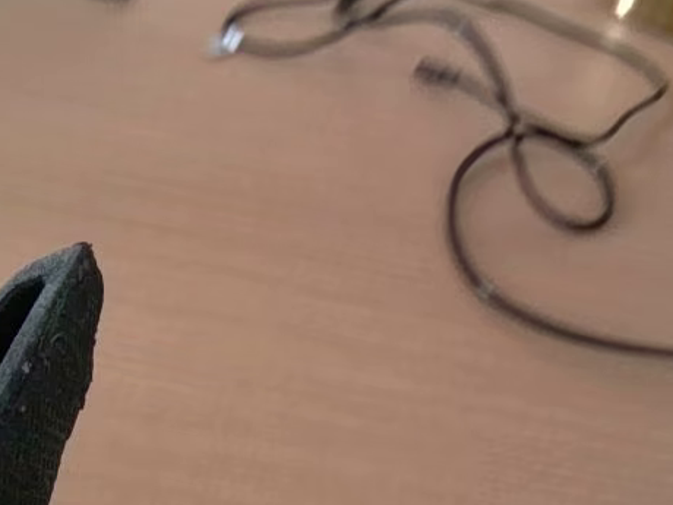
In this picture, how far from the camera is point <268, 347>?
(A) 72.8 centimetres
(B) 33.8 centimetres
Answer: (B) 33.8 centimetres
In this picture, how far from the camera is point <108, 436>?
(A) 69.9 centimetres
(B) 45.9 centimetres
(C) 19.8 centimetres
(D) 30.1 centimetres
Answer: (D) 30.1 centimetres
In this picture, how far from the camera is point <556, 501>?
(A) 52.0 centimetres
(B) 30.6 centimetres
Answer: (B) 30.6 centimetres
In this picture, how far from the camera is point <8, 44>?
(A) 44.6 centimetres
(B) 94.3 centimetres
Answer: (A) 44.6 centimetres
In this picture, how far from the camera is point <521, 51>?
(A) 26.4 centimetres
(B) 50.9 centimetres
(C) 97.9 centimetres
Answer: (B) 50.9 centimetres
